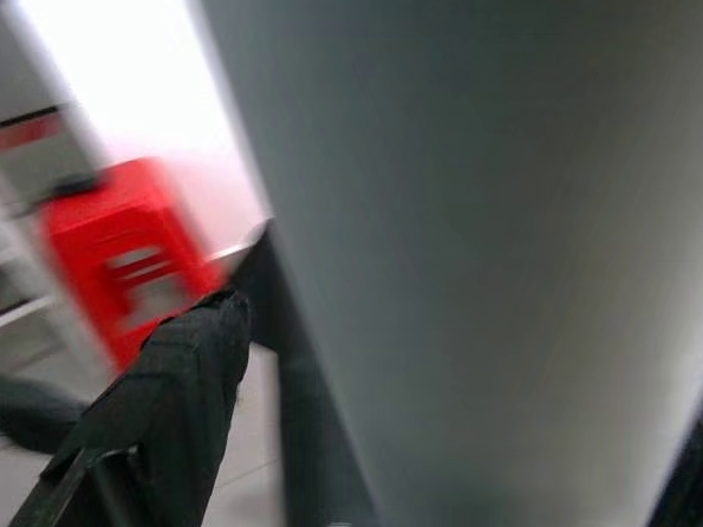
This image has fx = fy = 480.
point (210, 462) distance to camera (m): 0.08
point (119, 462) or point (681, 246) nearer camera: point (681, 246)
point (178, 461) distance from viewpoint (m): 0.07
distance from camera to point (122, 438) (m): 0.06
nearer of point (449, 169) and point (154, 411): point (449, 169)
